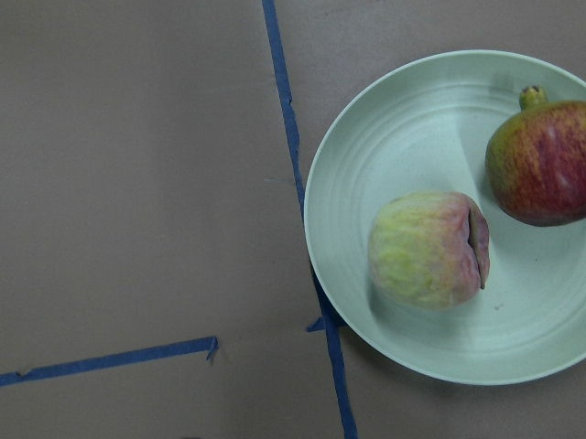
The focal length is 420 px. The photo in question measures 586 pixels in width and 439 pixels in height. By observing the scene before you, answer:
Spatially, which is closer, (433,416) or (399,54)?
(433,416)

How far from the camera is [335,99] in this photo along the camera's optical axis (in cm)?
34.1

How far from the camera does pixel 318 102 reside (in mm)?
344

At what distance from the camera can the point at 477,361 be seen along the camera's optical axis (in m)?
0.283

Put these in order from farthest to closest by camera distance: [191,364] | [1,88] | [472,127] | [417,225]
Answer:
1. [1,88]
2. [191,364]
3. [472,127]
4. [417,225]

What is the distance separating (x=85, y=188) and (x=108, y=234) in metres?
0.047

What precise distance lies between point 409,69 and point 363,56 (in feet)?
0.171

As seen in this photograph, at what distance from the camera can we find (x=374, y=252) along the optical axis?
25.9 cm

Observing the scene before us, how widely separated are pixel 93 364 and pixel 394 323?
0.246 meters

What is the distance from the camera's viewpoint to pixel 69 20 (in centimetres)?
39.4

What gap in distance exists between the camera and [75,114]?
381 mm

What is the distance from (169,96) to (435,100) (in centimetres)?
22.0

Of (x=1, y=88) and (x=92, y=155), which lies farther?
(x=1, y=88)

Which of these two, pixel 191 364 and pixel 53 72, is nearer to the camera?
pixel 191 364

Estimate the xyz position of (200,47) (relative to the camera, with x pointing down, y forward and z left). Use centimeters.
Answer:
(-14.9, 36.8, 8.1)

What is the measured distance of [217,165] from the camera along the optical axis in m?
0.352

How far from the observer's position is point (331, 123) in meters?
0.340

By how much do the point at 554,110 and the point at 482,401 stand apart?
20.0 cm

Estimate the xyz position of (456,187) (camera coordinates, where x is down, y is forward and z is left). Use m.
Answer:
(-0.023, 0.312, -0.119)

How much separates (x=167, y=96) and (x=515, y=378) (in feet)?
1.116

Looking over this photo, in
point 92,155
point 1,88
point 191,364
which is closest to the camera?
point 191,364

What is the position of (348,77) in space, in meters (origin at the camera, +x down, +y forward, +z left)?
(-0.114, 0.342, -0.044)

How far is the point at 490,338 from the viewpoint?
291 mm
